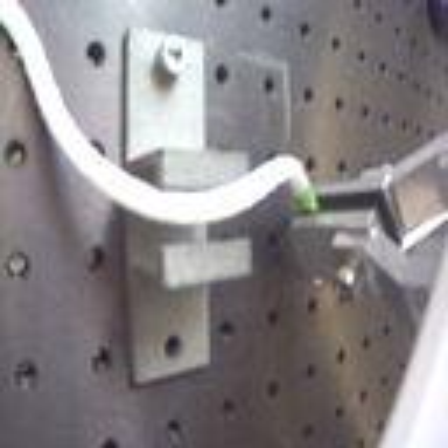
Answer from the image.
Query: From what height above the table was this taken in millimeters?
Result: 113 mm
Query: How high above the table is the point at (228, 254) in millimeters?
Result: 29 mm
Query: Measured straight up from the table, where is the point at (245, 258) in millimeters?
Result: 29 mm
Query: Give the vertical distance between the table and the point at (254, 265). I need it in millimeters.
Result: 0 mm
